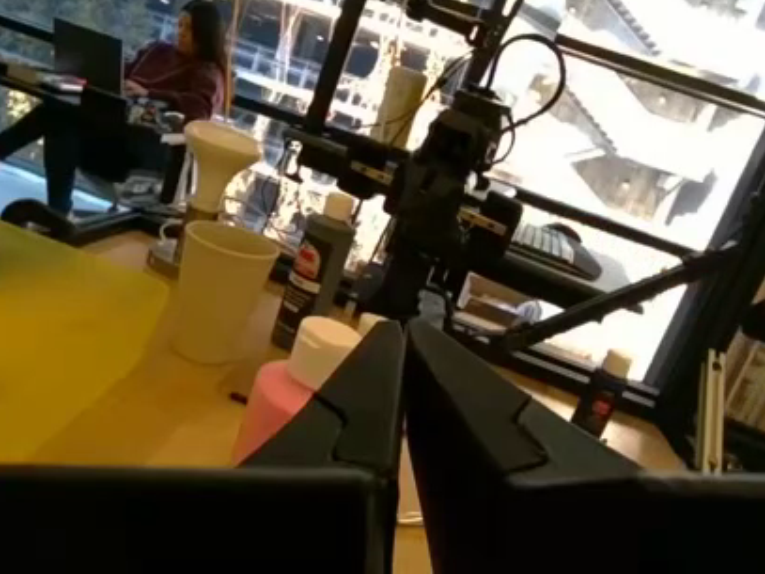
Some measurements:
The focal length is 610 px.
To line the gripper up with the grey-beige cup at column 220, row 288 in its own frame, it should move 11.3 cm to the left and 15.6 cm down.
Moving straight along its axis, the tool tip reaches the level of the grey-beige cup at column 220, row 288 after 36.9 cm.
